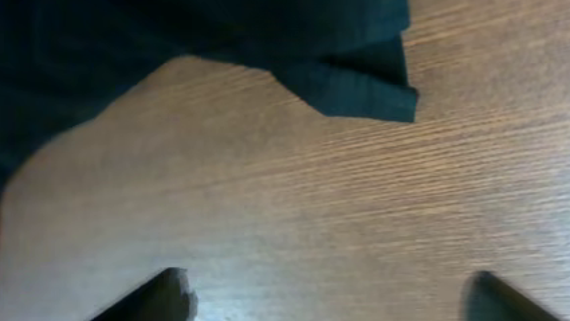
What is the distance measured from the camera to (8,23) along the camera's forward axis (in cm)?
22.0

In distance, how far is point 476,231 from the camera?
0.193 meters

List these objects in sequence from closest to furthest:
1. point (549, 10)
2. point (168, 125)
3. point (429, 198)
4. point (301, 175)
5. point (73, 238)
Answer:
point (549, 10)
point (429, 198)
point (301, 175)
point (168, 125)
point (73, 238)

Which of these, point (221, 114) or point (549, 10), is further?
point (221, 114)

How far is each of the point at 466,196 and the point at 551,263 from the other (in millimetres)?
47

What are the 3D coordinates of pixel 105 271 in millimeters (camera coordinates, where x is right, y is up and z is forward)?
(-112, -70, 291)

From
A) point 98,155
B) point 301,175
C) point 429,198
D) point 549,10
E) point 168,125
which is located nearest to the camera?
point 549,10

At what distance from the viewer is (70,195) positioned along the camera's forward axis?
0.285 metres

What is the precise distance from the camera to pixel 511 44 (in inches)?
6.55

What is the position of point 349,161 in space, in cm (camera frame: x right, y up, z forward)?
(3.1, 0.0, 20.7)

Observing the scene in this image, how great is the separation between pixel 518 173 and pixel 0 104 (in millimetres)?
267

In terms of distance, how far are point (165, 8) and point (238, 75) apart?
0.156 feet

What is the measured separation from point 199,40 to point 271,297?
142 mm

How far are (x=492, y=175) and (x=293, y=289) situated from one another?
0.395ft

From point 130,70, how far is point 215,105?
0.046m

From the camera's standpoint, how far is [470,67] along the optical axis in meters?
0.175

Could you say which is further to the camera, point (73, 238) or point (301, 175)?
point (73, 238)

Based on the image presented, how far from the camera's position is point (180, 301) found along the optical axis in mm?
97

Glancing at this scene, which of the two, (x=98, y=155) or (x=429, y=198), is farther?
(x=98, y=155)

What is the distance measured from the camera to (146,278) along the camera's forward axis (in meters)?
0.278

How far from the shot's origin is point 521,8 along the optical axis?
0.530ft

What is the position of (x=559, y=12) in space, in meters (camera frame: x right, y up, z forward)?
(0.107, 0.057, 0.156)

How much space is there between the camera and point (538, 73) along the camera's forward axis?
0.165 m
